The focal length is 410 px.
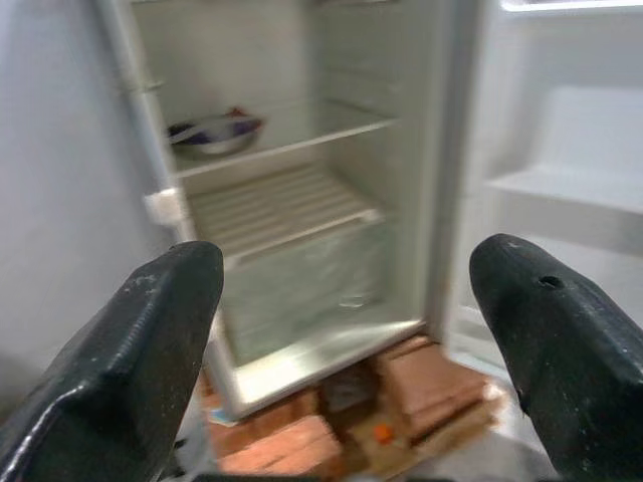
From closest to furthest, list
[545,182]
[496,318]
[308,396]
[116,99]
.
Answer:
1. [496,318]
2. [116,99]
3. [545,182]
4. [308,396]

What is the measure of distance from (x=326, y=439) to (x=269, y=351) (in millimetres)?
187

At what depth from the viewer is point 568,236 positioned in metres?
0.507

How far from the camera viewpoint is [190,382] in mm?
82

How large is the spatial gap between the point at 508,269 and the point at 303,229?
0.593m

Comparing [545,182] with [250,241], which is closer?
[545,182]

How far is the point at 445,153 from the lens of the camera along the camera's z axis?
55.3cm

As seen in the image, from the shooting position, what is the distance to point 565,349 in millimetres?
68

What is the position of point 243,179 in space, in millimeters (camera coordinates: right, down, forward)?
(-161, -132, 831)

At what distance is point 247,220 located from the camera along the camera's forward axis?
70.6 cm

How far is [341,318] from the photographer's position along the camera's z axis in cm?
81.6

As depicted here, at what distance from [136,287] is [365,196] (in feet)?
2.328

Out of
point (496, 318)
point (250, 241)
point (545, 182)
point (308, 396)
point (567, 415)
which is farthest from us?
point (308, 396)

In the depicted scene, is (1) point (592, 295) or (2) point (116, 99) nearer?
(1) point (592, 295)

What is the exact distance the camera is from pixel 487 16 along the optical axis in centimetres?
41.5

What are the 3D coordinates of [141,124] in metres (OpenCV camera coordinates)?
(-0.182, -0.121, 0.406)

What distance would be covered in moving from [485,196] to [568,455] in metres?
0.488

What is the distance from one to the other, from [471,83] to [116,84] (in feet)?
1.230

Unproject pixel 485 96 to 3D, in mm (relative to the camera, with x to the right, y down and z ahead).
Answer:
(185, -167, 457)

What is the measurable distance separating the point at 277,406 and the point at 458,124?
21.84 inches

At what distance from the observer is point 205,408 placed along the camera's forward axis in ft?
2.401

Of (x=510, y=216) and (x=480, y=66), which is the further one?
(x=510, y=216)

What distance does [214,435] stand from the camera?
700mm
